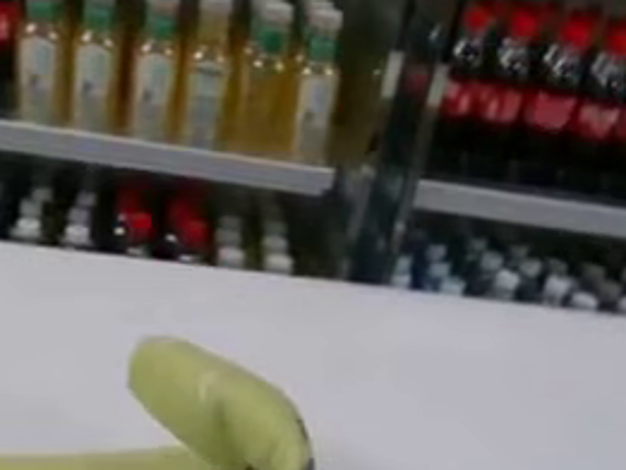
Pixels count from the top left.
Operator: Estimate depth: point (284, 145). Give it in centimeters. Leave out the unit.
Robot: 108.5
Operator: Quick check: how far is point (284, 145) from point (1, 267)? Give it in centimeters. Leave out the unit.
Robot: 62.3
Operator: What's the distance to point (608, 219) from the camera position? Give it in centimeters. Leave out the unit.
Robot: 118.2
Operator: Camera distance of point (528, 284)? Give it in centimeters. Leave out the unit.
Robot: 125.9
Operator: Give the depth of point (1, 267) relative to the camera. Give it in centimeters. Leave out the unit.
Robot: 50.0
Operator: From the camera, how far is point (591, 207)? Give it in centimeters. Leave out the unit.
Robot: 117.2
